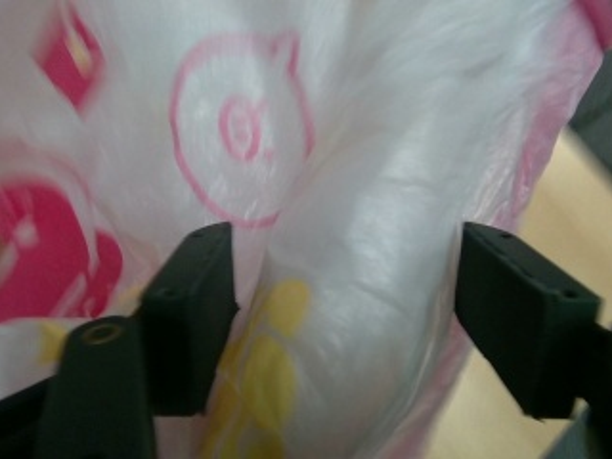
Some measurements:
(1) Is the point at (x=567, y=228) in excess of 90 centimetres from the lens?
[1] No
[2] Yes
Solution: [1] No
